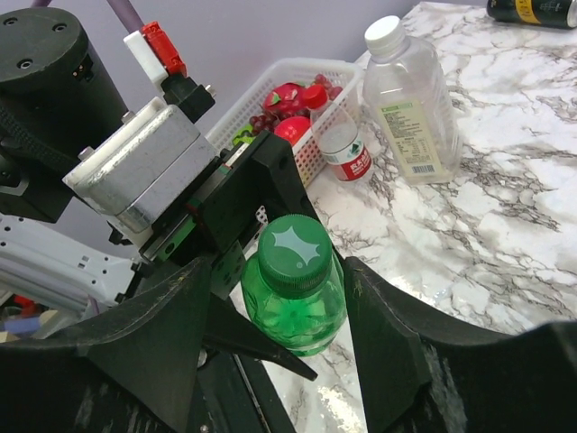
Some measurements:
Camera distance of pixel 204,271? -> About 135 millimeters
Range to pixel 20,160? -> About 198 millimeters
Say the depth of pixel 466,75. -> About 589 millimeters
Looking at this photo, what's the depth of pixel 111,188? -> About 108 millimeters
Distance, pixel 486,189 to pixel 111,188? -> About 468 millimeters
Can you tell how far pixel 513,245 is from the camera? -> About 403 millimeters
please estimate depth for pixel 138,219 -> About 115 millimeters
